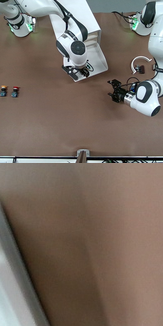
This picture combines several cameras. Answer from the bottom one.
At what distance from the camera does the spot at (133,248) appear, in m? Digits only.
0.247

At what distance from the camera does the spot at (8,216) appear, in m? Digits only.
0.444

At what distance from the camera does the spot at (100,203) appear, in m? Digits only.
0.258

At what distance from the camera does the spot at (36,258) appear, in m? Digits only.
0.428

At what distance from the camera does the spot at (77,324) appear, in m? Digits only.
0.407

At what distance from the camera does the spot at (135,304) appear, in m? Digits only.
0.277

